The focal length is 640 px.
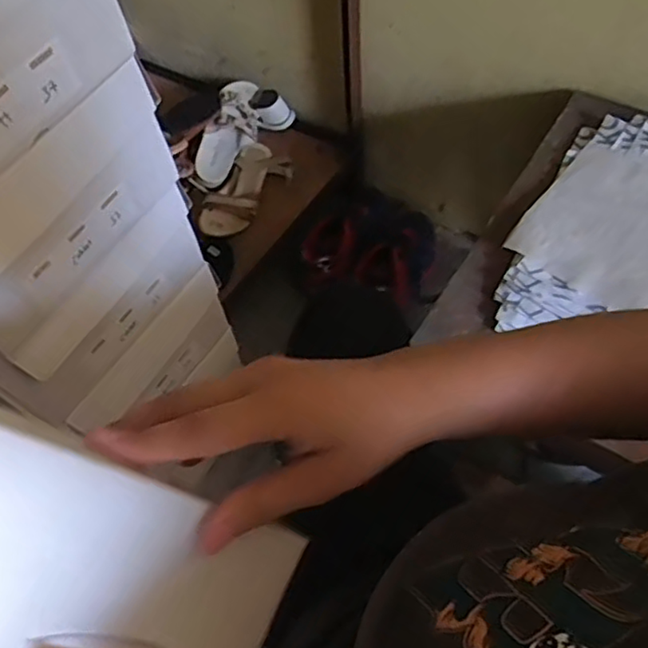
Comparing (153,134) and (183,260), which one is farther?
(183,260)

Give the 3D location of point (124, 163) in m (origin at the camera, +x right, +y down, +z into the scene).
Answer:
(-0.120, -0.097, 0.384)

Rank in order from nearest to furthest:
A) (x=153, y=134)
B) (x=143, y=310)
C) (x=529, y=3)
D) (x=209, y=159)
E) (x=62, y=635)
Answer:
(x=62, y=635) → (x=153, y=134) → (x=143, y=310) → (x=529, y=3) → (x=209, y=159)

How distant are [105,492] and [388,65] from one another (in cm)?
100.8

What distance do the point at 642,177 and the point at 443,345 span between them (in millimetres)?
587

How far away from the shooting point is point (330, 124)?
1.232m

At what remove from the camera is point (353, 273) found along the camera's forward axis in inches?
45.87

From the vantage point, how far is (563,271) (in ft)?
2.312

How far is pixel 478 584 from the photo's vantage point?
26.3cm

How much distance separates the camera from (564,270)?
70.7cm

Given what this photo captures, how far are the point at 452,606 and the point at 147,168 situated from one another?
1.003ft

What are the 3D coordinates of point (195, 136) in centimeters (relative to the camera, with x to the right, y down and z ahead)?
(-23.8, -34.8, 118.1)

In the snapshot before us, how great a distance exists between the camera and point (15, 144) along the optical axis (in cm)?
31.3

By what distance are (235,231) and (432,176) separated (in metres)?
0.400

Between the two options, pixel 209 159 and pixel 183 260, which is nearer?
pixel 183 260

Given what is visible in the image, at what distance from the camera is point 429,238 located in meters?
1.249

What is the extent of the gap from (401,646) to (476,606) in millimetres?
37

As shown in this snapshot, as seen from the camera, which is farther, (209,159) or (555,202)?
(209,159)

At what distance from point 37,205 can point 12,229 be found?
0.75 inches

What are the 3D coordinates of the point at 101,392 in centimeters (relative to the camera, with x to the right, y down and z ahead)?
(-16.5, 5.1, 47.1)

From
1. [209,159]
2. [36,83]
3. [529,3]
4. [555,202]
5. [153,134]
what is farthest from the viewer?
[209,159]

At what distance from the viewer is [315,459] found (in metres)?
0.273

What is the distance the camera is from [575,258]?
718 millimetres
